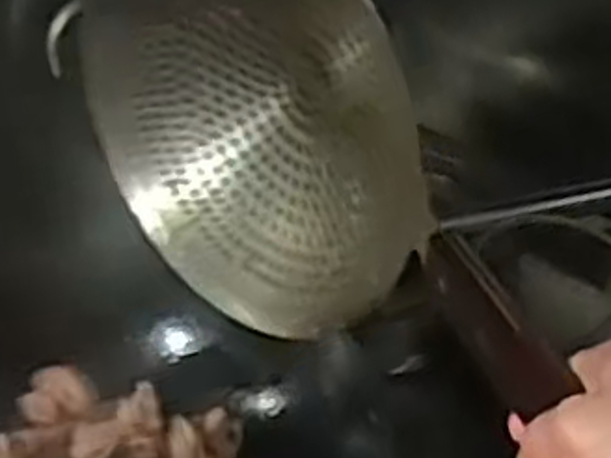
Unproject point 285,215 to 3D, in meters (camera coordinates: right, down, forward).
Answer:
(-0.013, -0.010, 0.827)

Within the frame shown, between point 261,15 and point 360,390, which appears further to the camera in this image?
point 360,390

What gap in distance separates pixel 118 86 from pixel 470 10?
53.1 centimetres

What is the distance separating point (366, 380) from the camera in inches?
34.84

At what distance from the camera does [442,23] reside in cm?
127.3

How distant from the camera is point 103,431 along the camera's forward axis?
2.652 feet

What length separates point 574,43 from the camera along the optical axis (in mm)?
1206

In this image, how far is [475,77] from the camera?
4.203 feet

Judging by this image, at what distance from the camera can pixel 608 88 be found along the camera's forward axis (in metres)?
1.202

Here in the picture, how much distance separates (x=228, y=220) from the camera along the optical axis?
0.843 metres

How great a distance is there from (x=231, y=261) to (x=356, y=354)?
0.406ft

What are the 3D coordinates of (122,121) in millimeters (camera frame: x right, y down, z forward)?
(-129, -76, 846)

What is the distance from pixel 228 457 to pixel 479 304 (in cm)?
38.1

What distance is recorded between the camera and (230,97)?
83.0 centimetres

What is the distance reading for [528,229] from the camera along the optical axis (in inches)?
47.72

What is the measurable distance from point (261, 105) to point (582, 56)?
50.3 centimetres

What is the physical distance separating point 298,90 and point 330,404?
0.786 ft

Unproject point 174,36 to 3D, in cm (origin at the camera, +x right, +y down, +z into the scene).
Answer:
(-9.0, -13.3, 82.6)

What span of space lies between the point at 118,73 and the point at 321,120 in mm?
155
